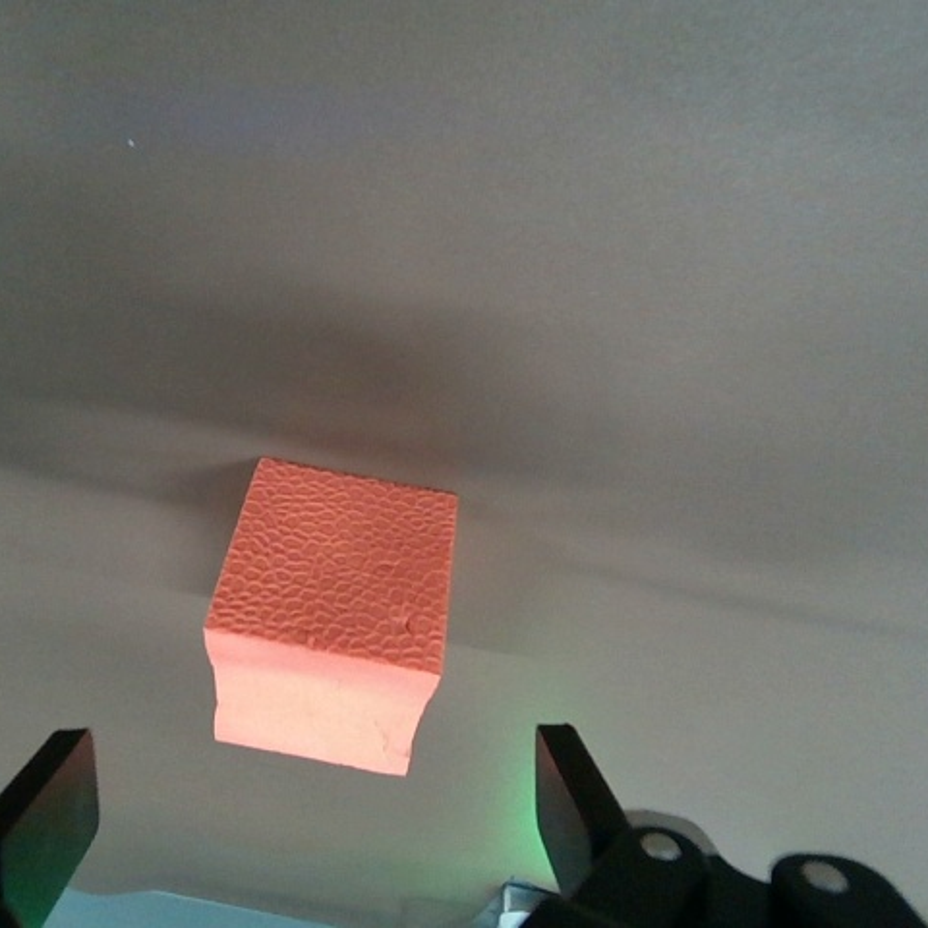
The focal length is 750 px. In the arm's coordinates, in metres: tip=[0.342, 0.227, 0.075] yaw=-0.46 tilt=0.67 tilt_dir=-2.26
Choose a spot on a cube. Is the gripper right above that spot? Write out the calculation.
Cube: at (331, 608)
Spot straight below the gripper: (351, 586)
Offset right in the image ≈ -0.004 m
Offset up in the image ≈ -0.003 m
Image right, in the arm's axes = (cos(yaw), sin(yaw)) = (cos(-0.46), sin(-0.46)) = (0.896, -0.444)
Image up, in the arm's axes = (-sin(yaw), cos(yaw)) = (0.444, 0.896)
Move = offset right · image right + offset up · image up = -0.004 · (0.896, -0.444) + (-0.003) · (0.444, 0.896) = (-0.005, -0.001) m
New position = tip + move = (0.342, 0.227) + (-0.005, -0.001) = (0.337, 0.226) m
Distance to move = √((-0.005)² + (-0.001)²) = 0.005 m
Lined up (within 0.02 m)? 0.005 < 0.02, so yes
